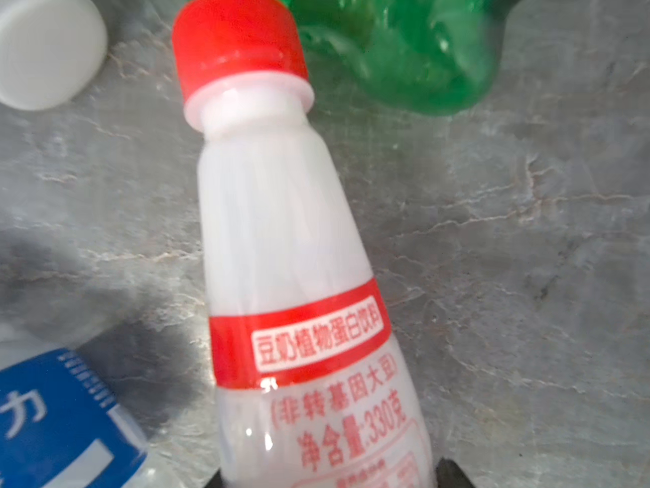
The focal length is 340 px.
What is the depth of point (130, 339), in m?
0.138
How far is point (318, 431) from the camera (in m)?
0.064
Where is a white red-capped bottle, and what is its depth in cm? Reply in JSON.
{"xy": [324, 441], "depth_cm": 6.4}
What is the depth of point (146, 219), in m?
0.131
